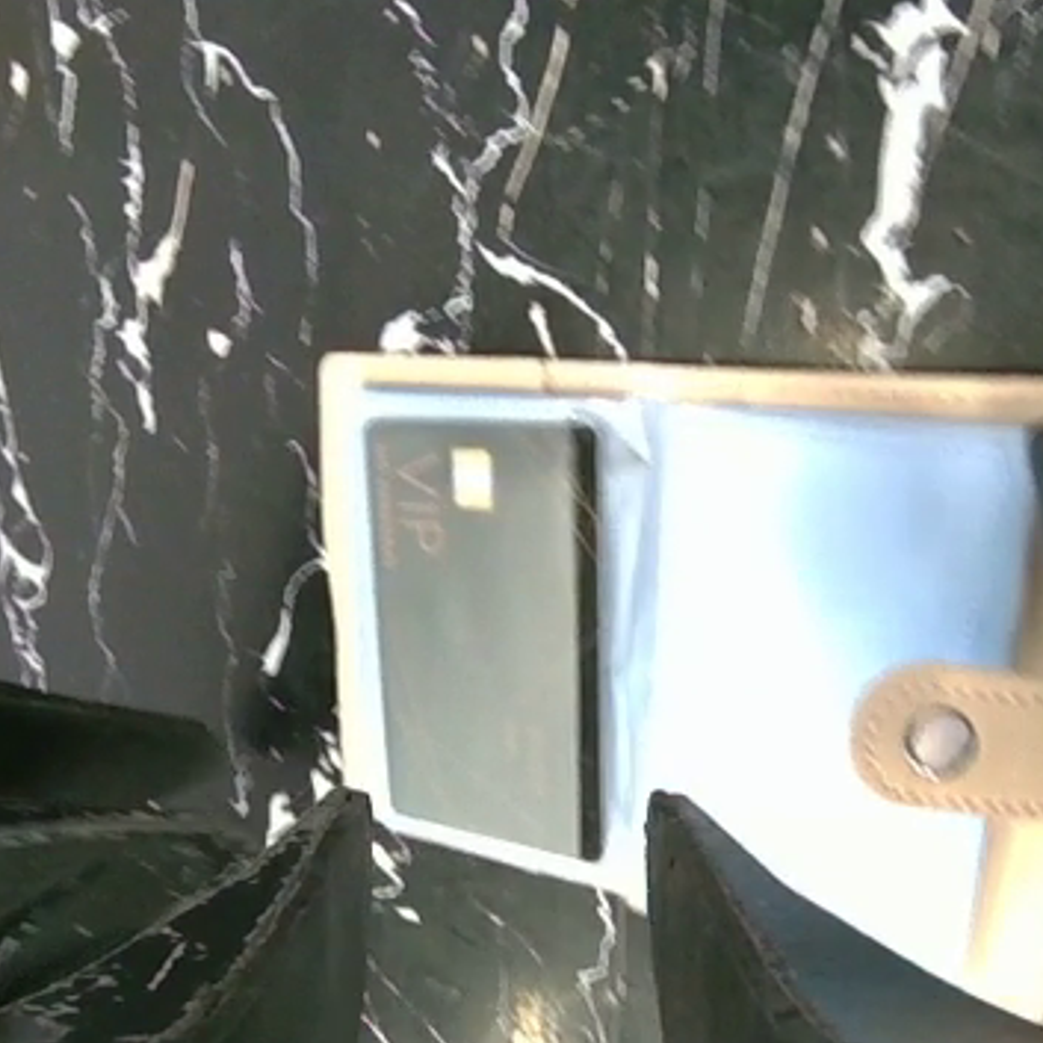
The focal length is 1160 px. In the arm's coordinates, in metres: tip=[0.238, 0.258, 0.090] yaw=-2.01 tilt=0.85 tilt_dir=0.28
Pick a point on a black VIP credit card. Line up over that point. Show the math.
Black VIP credit card: at (486, 509)
Where the gripper would land: (746, 707)
Offset right in the picture: about -0.052 m
Offset up in the picture: about 0.032 m
Picture right, in the arm's axes = (cos(yaw), sin(yaw)) = (cos(-2.01), sin(-2.01)) = (-0.425, -0.905)
Picture up, in the arm's axes = (-sin(yaw), cos(yaw)) = (0.905, -0.425)
Move = offset right * picture right + offset up * picture up = -0.052 * (-0.425, -0.905) + 0.032 * (0.905, -0.425) = (0.051, 0.033) m
New position = tip + move = (0.238, 0.258) + (0.051, 0.033) = (0.289, 0.291) m
Distance to move = sqrt(0.051^2 + 0.033^2) = 0.061 m
Lined up before the move (within 0.02 m)? 0.061 >= 0.02, so no
